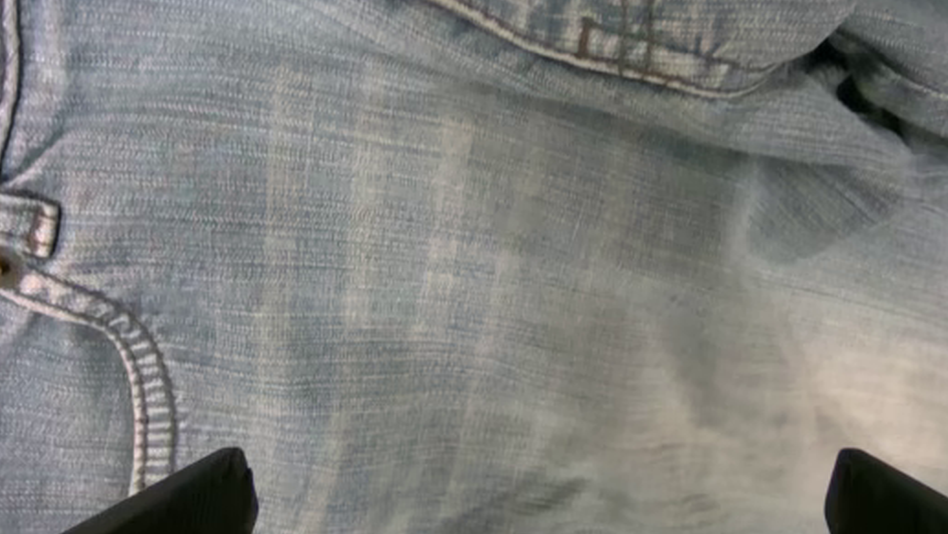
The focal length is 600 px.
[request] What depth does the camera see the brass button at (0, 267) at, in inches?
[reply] 5.7
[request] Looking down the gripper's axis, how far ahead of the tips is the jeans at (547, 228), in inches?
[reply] 3.9
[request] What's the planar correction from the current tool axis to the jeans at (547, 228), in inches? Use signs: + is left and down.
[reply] (0.0, -0.1)
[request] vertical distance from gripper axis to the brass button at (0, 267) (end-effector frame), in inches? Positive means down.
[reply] -0.3
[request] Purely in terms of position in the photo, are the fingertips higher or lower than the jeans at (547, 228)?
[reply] lower
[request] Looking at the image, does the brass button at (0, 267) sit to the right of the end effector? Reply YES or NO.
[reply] NO
